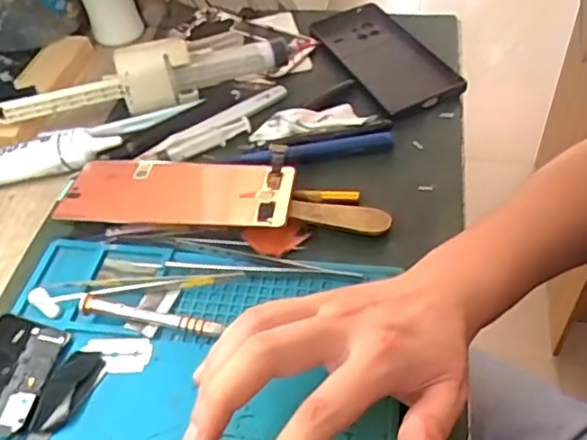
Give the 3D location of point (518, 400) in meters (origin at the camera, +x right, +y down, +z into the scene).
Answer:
(0.221, 0.178, 0.570)

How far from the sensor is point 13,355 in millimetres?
361

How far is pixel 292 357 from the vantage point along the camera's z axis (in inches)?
10.44

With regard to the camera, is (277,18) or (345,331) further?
(277,18)

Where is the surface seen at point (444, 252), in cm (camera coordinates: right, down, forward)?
(8.9, 1.9, 34.7)

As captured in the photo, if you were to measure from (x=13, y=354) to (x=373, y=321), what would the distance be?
0.22 metres

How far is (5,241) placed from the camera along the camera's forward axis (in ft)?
1.47

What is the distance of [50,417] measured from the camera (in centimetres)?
33.3

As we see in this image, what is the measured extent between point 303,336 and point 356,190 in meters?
0.19

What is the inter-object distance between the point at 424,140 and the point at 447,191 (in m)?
0.06

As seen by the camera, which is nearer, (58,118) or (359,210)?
(359,210)

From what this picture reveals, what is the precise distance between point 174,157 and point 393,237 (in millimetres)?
187

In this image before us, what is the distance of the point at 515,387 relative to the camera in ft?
1.92

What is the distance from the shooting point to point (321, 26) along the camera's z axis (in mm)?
592

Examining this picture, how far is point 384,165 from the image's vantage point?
1.511ft

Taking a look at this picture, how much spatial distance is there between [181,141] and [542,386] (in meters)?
0.42

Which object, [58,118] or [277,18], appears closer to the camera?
[58,118]

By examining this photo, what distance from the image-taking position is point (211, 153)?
19.02 inches

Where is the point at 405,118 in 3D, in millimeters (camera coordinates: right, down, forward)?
(92, -83, 486)

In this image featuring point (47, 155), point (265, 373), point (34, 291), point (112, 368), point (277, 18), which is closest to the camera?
point (265, 373)

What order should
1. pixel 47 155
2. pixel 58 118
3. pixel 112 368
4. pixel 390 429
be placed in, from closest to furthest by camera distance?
pixel 390 429 < pixel 112 368 < pixel 47 155 < pixel 58 118

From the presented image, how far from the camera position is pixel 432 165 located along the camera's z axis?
17.90 inches

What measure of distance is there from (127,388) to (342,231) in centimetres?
16.9
